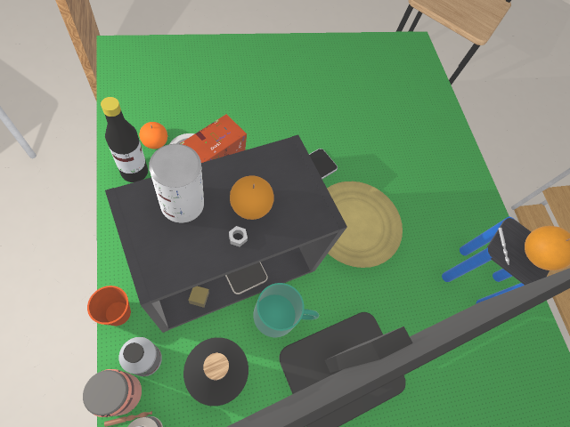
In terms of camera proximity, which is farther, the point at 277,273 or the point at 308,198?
the point at 277,273

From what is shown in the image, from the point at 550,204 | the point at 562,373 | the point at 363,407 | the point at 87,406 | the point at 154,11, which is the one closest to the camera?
the point at 87,406

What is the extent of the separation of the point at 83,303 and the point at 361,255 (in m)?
1.230

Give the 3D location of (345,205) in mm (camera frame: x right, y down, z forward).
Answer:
(142, -18, 955)

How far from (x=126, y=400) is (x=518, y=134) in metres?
2.466

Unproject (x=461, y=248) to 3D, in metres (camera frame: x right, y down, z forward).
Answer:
(0.415, 0.083, 0.946)

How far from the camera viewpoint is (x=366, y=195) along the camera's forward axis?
0.968 metres

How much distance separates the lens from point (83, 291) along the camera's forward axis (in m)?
1.625

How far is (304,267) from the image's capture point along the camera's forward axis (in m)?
0.865

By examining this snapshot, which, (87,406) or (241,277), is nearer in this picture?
(87,406)

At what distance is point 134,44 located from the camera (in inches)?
42.19

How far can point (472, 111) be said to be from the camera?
2.368m

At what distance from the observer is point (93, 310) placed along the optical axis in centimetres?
72.4

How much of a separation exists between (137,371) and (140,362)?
2.0 cm

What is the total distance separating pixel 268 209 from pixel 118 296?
1.203 ft

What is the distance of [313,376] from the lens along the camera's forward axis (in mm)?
778

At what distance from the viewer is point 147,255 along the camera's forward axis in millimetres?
589
